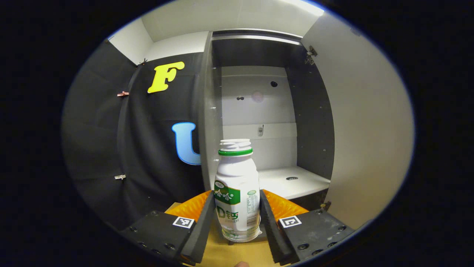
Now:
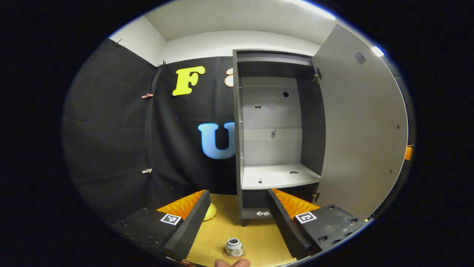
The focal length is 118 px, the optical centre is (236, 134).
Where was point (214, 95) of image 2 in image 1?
[191, 91]
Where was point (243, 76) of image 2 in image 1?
[223, 65]
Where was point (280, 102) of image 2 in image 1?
[267, 92]
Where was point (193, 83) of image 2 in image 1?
[170, 79]
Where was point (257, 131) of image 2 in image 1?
[241, 128]
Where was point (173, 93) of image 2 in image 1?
[148, 90]
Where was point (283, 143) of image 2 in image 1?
[273, 142]
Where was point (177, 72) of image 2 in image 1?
[156, 68]
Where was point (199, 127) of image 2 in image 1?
[173, 127]
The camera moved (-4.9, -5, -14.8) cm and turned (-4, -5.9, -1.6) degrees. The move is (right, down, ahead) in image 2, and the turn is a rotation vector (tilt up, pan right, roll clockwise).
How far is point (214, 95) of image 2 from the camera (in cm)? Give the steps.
In image 1: (191, 91)
Lens distortion: too large to triangulate
Estimated depth ≈ 87.6 cm
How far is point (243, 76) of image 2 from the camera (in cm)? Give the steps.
In image 1: (223, 65)
Lens distortion: too large to triangulate
Estimated depth ≈ 67.1 cm
